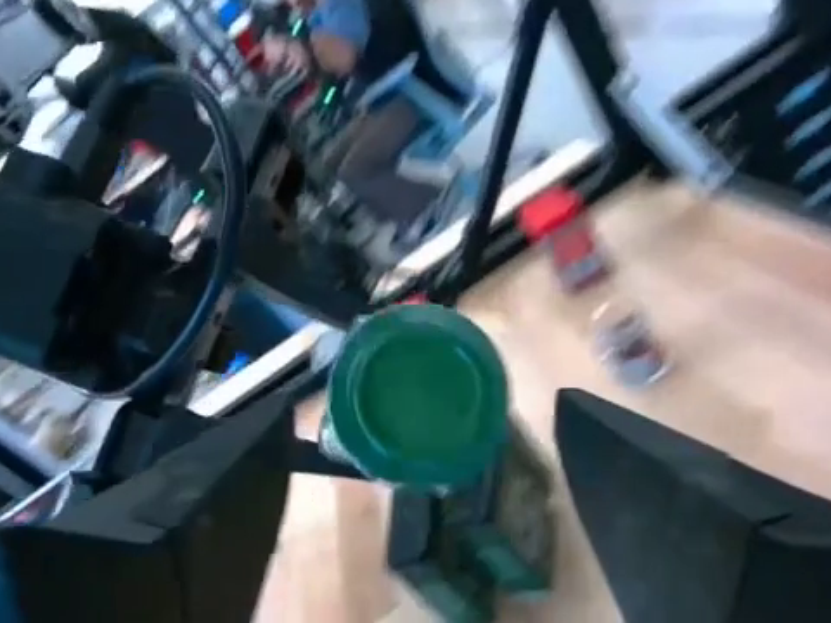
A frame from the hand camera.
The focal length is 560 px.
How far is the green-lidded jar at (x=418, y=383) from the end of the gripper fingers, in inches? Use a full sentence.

Measured from the fingertips, the green-lidded jar at (x=418, y=383) is 0.9 inches away.

